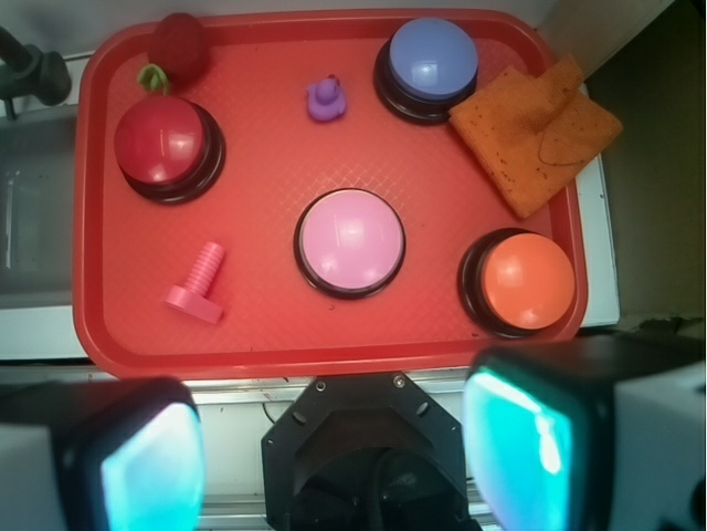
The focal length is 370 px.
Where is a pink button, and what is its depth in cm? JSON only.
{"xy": [348, 241], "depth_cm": 25.5}
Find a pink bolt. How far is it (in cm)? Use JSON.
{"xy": [199, 282], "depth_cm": 26.5}
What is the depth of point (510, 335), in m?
0.27
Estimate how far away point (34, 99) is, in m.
0.30
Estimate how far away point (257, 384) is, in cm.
27.8
